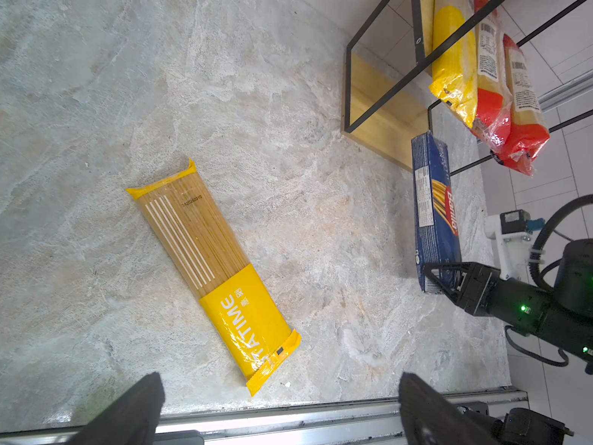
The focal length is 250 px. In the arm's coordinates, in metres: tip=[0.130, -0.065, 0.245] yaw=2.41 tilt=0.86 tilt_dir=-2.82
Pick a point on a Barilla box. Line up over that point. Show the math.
Barilla box: pixel (435, 207)
Going straight down, the gripper lands at: (182, 329)
Gap right in the picture ≈ 0.368 m
Gap up in the picture ≈ 0.174 m
Picture right, in the arm's axes = (cos(yaw), sin(yaw)) = (cos(2.41), sin(2.41)) = (-0.744, 0.668)
Picture up, in the arm's axes = (-sin(yaw), cos(yaw)) = (-0.668, -0.744)
Move = gap right × picture right + gap up × picture up = 0.368 × (-0.744, 0.668) + 0.174 × (-0.668, -0.744) = (-0.390, 0.116) m
New position = tip + move = (0.130, -0.065) + (-0.390, 0.116) = (-0.260, 0.051) m
Length of the move = √((-0.390)² + 0.116²) = 0.407 m
Lined up before moving (within 0.02 m)? 0.407 ≥ 0.02, so no
